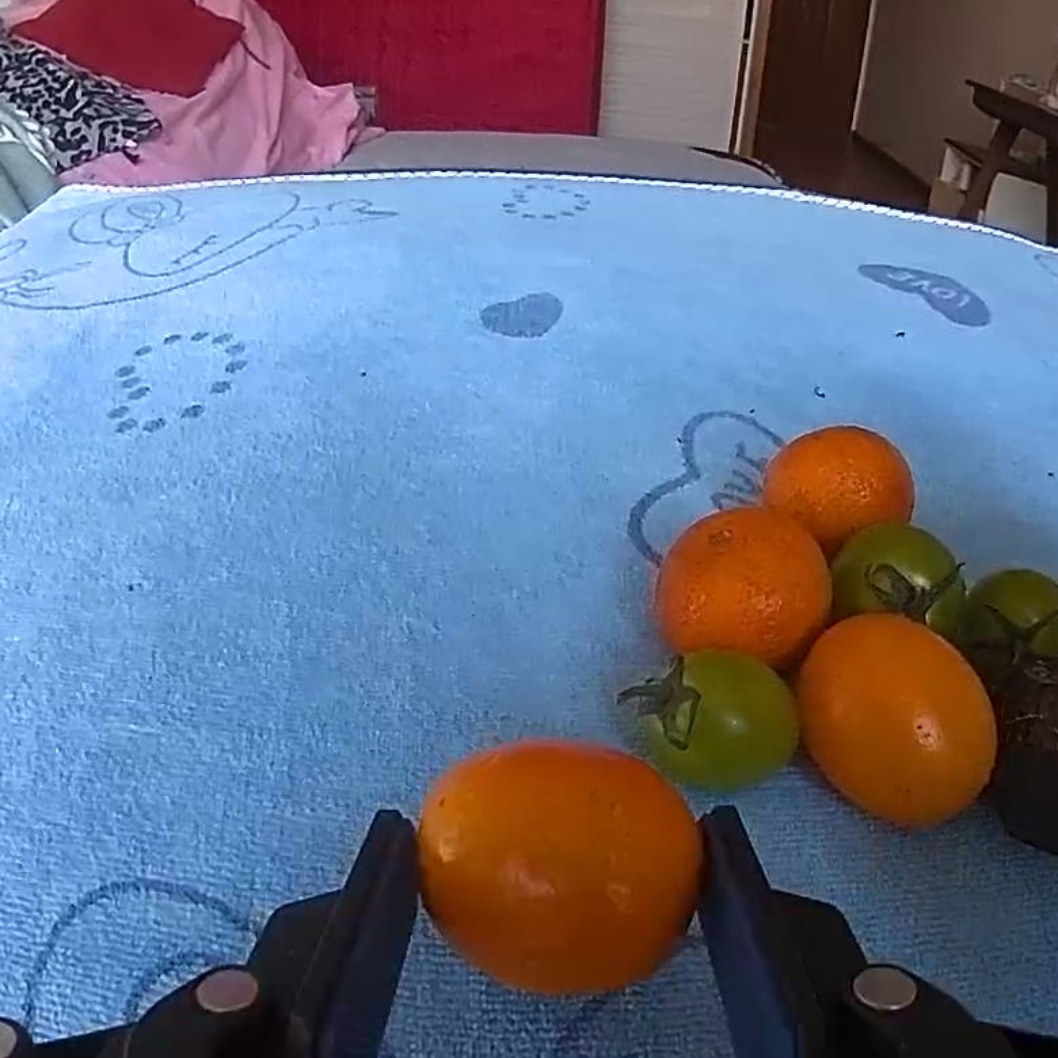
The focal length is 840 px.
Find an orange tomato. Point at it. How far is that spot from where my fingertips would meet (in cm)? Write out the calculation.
Where the fingertips would meet: at (554, 835), depth ≈ 13.1 cm
Orange tomato: at (562, 866), depth ≈ 10.4 cm
Forward = object depth - fingertip depth = 10.4 - 13.1 = -2.7 cm
Right of the fingertips ≈ 0.1 cm
Down from the fingertips ≈ -0.3 cm
Straight-line distance = sqrt(forward^2 + right^2 + down^2) = sqrt((-2.7)^2 + 0.1^2 + (-0.3)^2) = 2.7 cm
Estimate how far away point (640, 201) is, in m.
0.444
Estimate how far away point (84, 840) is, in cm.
14.0
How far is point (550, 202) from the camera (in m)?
0.428
